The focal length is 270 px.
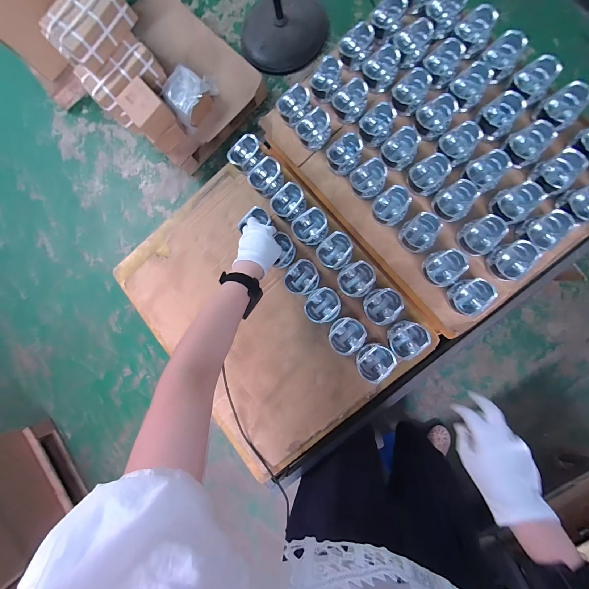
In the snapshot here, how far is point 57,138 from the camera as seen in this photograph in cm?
155.1

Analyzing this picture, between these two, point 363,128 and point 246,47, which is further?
point 246,47

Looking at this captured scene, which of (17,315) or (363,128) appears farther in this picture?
(17,315)

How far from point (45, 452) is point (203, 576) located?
181.1 cm

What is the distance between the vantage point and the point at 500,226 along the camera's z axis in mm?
522

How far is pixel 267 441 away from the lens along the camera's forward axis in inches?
23.65

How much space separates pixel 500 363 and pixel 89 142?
2426 millimetres

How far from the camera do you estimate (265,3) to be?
4.415 feet

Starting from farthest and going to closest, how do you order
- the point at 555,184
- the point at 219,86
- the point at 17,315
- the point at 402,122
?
1. the point at 17,315
2. the point at 219,86
3. the point at 402,122
4. the point at 555,184

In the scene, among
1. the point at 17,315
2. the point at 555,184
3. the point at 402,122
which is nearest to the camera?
the point at 555,184

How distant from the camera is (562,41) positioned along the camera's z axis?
1.171m

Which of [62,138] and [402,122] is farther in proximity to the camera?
[62,138]

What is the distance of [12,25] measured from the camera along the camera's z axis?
3.861 ft

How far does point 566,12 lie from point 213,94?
1.566 meters

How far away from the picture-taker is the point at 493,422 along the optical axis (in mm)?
406

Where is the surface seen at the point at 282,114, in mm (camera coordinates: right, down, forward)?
(-27, -419, 623)

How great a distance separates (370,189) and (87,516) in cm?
63.1

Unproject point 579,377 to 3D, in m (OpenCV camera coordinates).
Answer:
(1.189, 0.348, 1.118)

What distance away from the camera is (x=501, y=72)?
0.540 meters

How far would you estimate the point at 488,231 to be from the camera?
0.544 m

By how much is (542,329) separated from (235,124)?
172.4 centimetres

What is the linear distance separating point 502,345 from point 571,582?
3.681 feet

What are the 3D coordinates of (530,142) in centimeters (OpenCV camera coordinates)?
(46.8, -30.1, 53.1)
